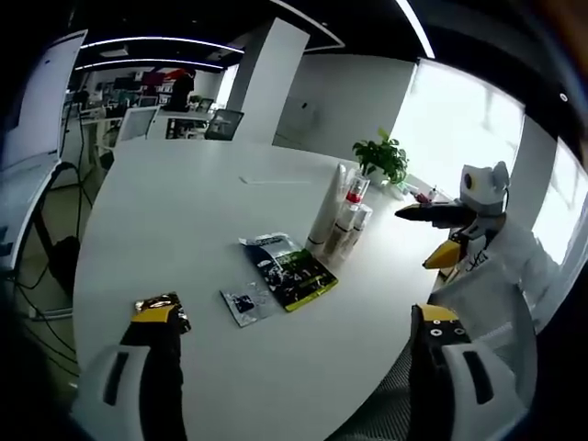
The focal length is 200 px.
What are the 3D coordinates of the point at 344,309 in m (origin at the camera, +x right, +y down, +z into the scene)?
(0.075, 0.140, 0.279)

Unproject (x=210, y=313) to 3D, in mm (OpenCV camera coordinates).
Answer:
(-109, 117, 206)

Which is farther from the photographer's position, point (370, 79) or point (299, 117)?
point (299, 117)

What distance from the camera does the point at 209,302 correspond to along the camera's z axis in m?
0.22

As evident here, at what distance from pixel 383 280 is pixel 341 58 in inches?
147.58

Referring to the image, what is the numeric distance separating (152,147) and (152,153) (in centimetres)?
11.1

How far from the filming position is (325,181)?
0.85m

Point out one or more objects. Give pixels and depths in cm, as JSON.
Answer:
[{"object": "black-and-green sachet", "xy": [289, 272], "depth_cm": 31.0}, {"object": "potted plant", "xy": [381, 156], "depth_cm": 104.4}, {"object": "red collar", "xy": [354, 196], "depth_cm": 34.8}, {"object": "smaller white bottle", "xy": [359, 220], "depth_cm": 33.6}, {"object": "white round table", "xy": [165, 210], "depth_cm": 33.8}, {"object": "small packet", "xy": [243, 302], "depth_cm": 23.6}]

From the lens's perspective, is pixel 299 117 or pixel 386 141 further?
pixel 299 117

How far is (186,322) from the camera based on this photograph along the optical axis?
180mm

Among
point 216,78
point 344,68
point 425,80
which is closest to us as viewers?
point 425,80

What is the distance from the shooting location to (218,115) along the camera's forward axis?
77.53 inches

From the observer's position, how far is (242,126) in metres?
2.60

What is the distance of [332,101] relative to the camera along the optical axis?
280.4cm

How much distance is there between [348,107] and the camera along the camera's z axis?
2.62 m

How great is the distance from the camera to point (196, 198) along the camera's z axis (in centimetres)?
41.3

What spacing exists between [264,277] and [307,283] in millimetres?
70

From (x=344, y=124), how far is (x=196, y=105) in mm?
3002
